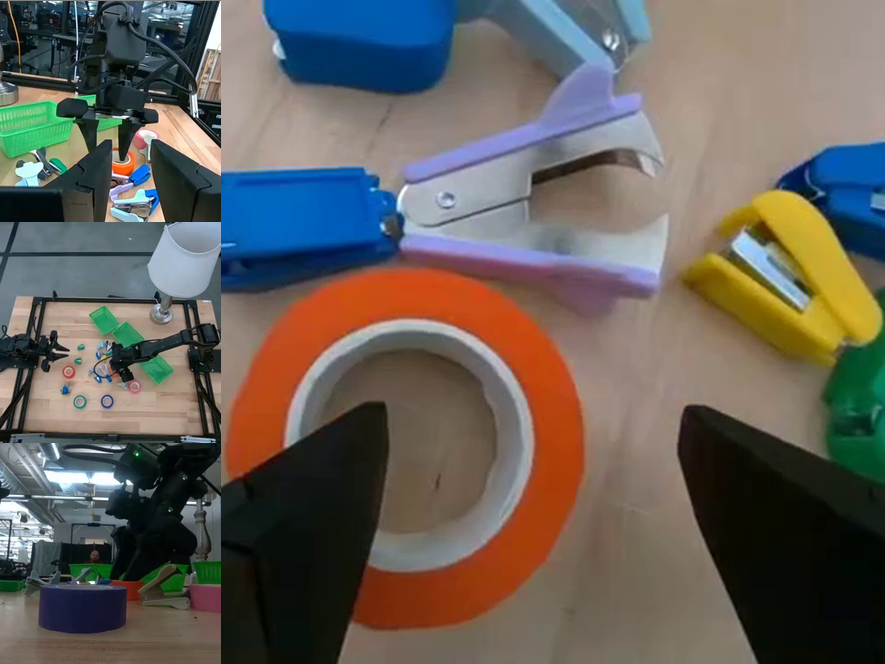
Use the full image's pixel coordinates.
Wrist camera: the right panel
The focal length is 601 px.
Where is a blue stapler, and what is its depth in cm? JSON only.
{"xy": [282, 226], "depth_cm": 10.9}
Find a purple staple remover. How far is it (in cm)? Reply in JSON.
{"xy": [479, 187], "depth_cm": 12.5}
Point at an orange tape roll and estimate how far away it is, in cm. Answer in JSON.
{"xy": [408, 437], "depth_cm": 12.7}
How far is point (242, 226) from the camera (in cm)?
10.6
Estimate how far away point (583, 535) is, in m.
0.127
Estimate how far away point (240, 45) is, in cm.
13.6
